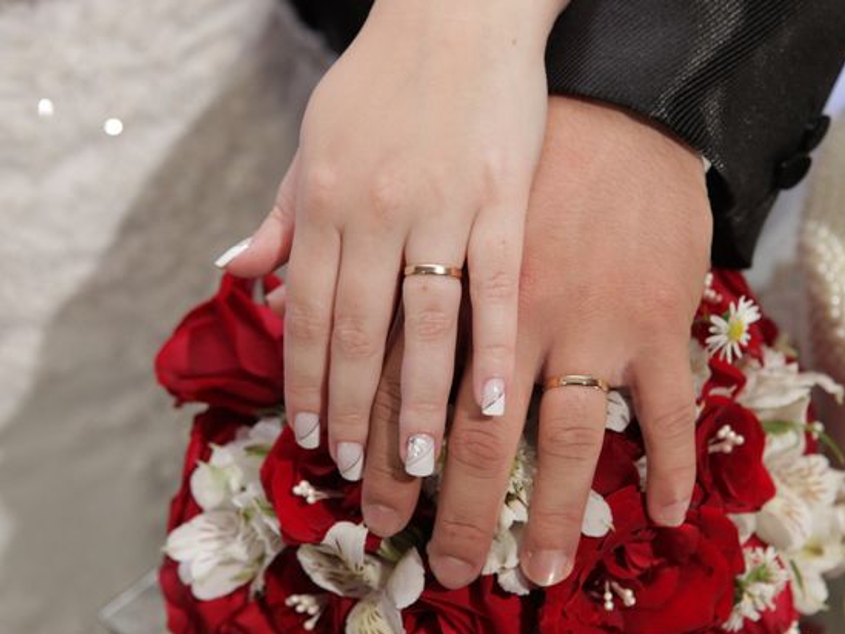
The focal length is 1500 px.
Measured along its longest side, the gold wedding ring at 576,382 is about 2.0 cm.
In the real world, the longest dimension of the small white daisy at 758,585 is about 3.0 cm.
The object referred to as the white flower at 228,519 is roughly 6.4 cm long.
